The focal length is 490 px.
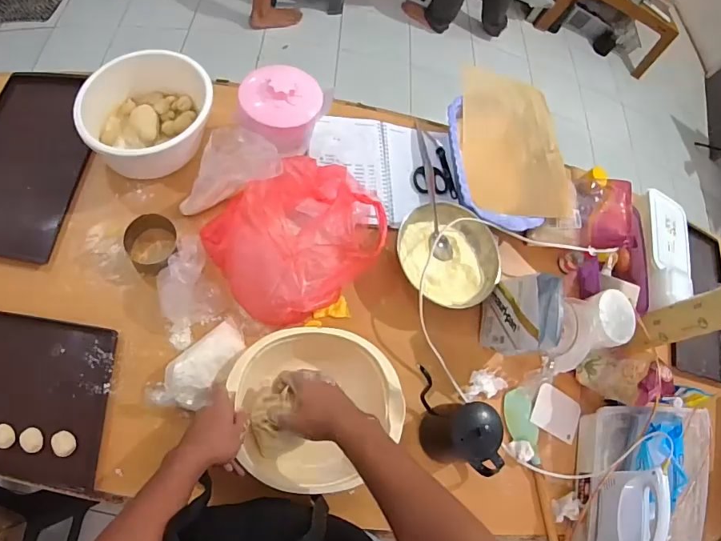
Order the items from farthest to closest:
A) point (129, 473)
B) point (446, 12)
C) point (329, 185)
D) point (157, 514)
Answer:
point (446, 12) → point (329, 185) → point (129, 473) → point (157, 514)

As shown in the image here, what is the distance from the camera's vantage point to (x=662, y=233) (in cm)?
88.2

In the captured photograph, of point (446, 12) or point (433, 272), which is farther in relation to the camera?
point (446, 12)

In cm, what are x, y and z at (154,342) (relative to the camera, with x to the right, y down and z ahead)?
(-29.9, 10.0, 66.6)

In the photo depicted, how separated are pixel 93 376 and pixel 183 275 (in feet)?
0.649

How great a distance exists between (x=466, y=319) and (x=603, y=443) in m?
0.321

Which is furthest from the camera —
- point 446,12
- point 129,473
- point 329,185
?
point 446,12

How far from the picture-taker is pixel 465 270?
2.564ft

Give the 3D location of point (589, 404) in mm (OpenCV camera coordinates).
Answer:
(427, 224, 810)

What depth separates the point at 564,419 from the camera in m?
0.783

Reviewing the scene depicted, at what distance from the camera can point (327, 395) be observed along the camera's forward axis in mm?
574

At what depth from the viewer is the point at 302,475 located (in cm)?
60.1

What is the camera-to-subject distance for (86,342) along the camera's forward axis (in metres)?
0.635

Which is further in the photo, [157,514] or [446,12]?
[446,12]

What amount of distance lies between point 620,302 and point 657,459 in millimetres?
272

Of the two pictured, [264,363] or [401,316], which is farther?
[401,316]

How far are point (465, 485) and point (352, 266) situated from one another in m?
0.381

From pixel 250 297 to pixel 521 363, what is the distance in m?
0.472

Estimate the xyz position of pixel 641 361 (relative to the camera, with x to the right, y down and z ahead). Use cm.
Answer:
(47.0, 12.6, 70.9)

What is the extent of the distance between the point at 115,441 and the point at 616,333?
0.781m

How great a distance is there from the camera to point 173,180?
29.70 inches

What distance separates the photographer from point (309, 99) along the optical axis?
0.690 meters

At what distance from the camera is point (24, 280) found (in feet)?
2.104
